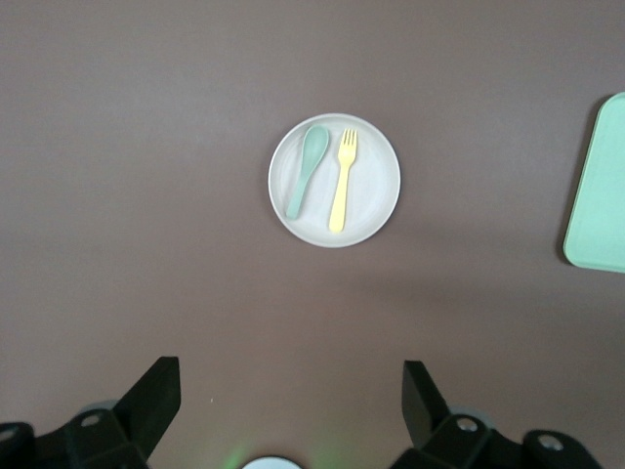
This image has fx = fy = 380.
The plate near (374, 173): how wide? Around 20.3 cm, I'd say.
In this picture, how far from the camera is the spoon? Its depth is about 57.4 cm.
What's the camera's distance to the plate near (374, 173)? The depth is 59.1 cm.
